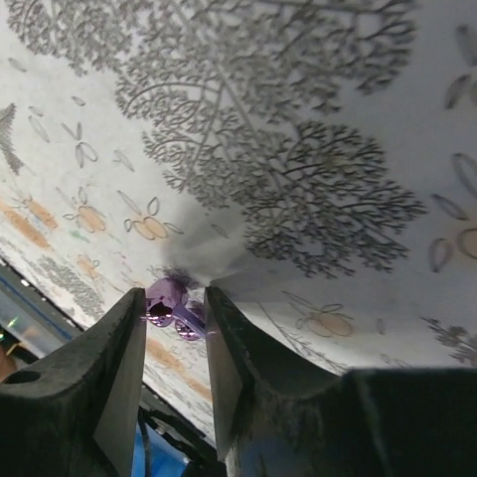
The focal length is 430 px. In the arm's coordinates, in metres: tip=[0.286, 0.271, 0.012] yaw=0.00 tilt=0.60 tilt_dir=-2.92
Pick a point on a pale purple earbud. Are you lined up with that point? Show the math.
Pale purple earbud: at (165, 301)
Spot straight below the gripper: (189, 277)
Gap right in the image ≈ -0.004 m
Gap up in the image ≈ -0.008 m
Image right, in the arm's axes = (cos(yaw), sin(yaw)) = (cos(0.00), sin(0.00)) = (1.000, 0.000)
Image up, in the arm's axes = (-sin(yaw), cos(yaw)) = (0.000, 1.000)
Move = gap right × image right + gap up × image up = -0.004 × (1.000, 0.000) + (-0.008) × (0.000, 1.000) = (-0.004, -0.008) m
Goal = tip + move = (0.286, 0.271) + (-0.004, -0.008) = (0.282, 0.263) m
Distance to move = √((-0.004)² + (-0.008)²) = 0.009 m
Lined up (within 0.02 m)? 0.009 < 0.02, so yes
